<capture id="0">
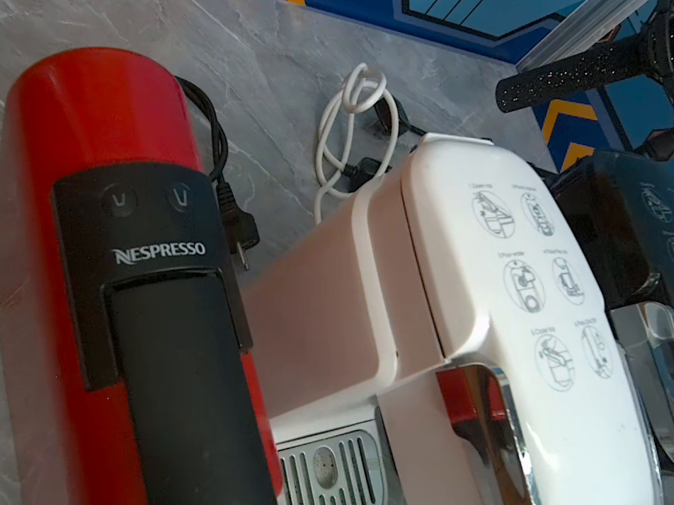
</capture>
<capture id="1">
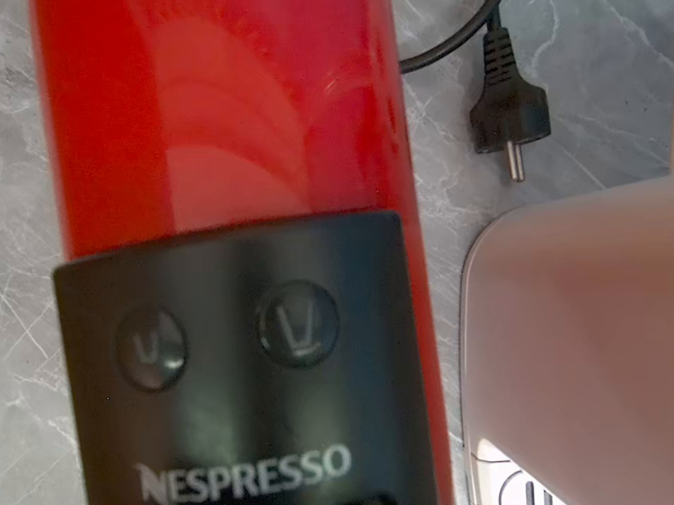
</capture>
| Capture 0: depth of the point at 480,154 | 24 centimeters |
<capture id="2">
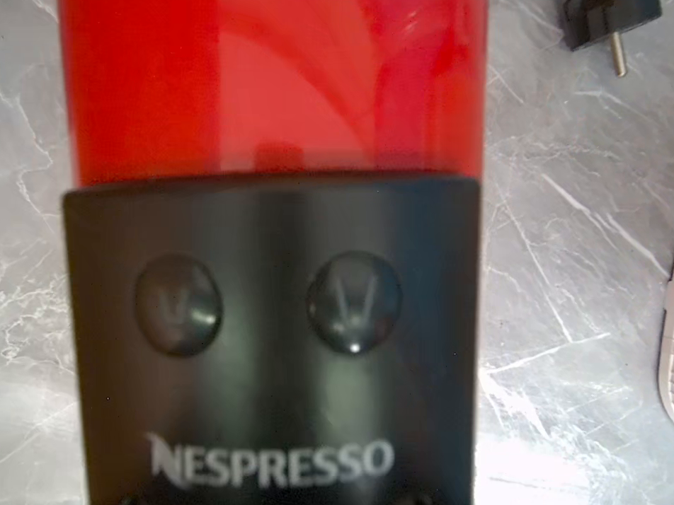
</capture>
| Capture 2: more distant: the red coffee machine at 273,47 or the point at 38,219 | the point at 38,219 |
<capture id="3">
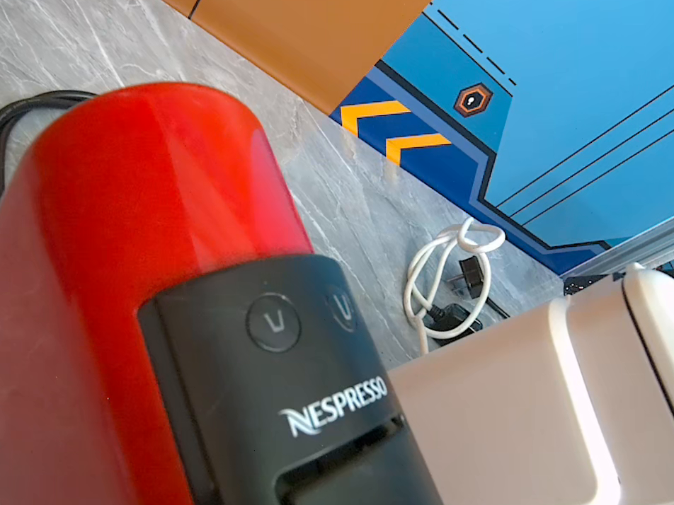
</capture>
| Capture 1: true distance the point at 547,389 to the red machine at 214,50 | 18 centimeters |
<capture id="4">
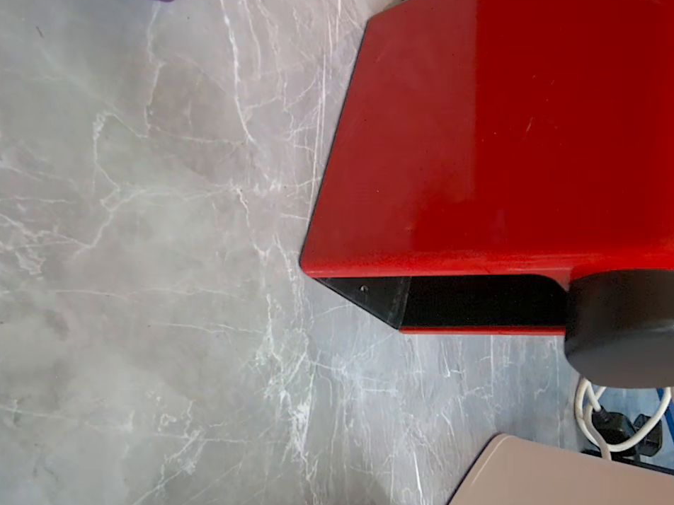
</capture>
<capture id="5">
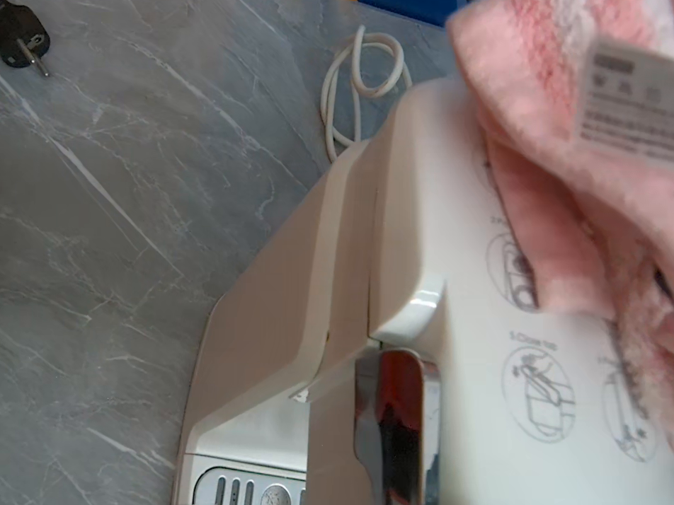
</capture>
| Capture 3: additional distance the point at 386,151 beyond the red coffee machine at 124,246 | 60 centimeters |
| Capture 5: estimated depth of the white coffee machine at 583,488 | 12 centimeters |
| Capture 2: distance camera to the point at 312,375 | 6 centimeters |
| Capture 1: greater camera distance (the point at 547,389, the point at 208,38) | the point at 547,389 |
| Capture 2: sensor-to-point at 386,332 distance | 7 centimeters |
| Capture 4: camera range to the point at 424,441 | 34 centimeters |
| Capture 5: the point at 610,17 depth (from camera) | 12 centimeters |
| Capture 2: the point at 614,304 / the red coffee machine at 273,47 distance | 27 centimeters |
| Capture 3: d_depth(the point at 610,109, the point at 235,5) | 15 centimeters |
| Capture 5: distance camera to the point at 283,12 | 50 centimeters |
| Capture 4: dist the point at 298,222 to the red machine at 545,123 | 13 centimeters |
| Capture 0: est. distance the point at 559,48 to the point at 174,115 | 81 centimeters |
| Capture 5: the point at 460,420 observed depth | 11 centimeters |
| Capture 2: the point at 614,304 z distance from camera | 28 centimeters |
